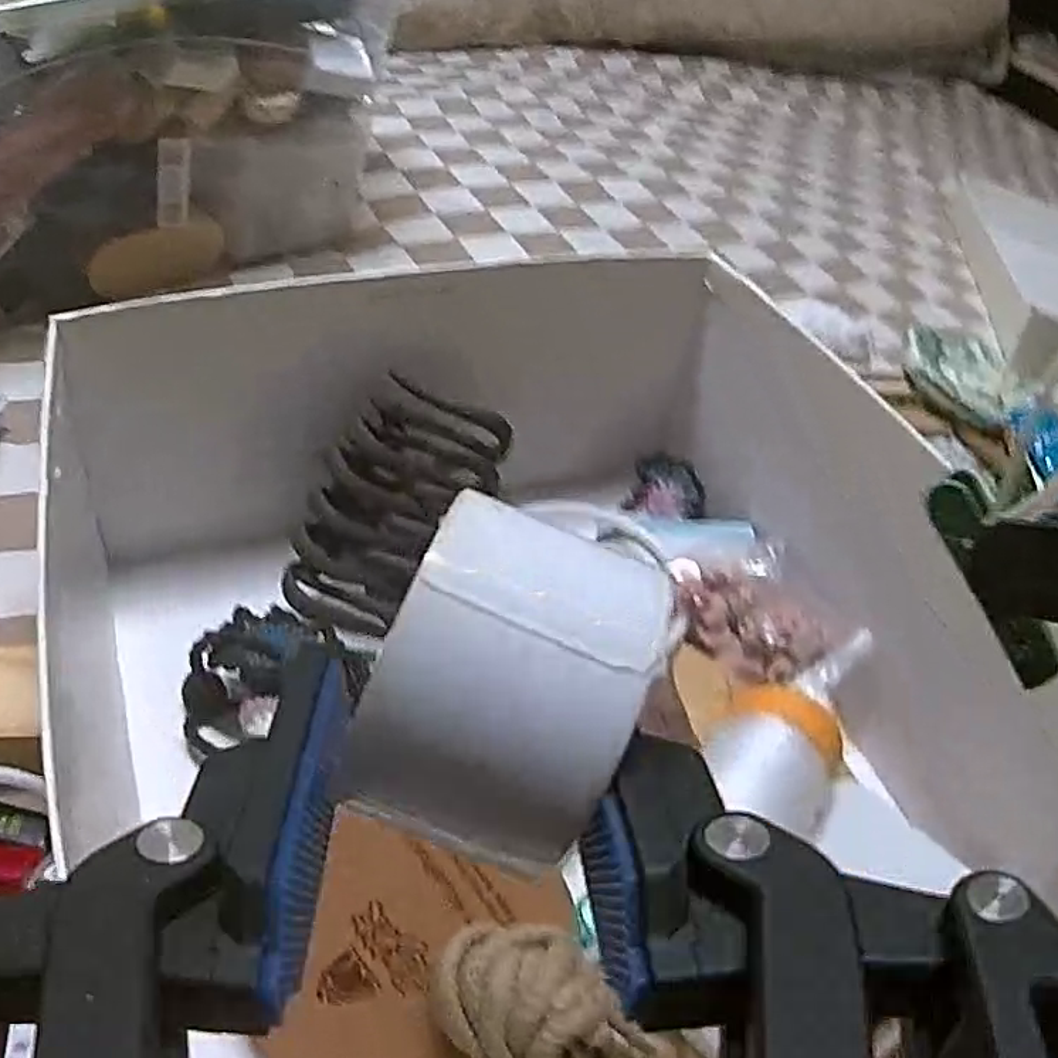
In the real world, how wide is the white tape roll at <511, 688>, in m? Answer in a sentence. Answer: The physical width of the white tape roll at <511, 688> comes out to 0.029m.
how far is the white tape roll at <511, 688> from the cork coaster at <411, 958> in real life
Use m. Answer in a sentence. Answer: The Euclidean distance from the cork coaster at <411, 958> to the white tape roll at <511, 688> measures 0.162m.
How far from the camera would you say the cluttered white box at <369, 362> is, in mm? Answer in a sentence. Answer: The distance from the camera to the cluttered white box at <369, 362> is 323mm.
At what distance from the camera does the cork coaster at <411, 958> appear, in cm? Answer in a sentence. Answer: The distance from the camera to the cork coaster at <411, 958> is 20.7cm.
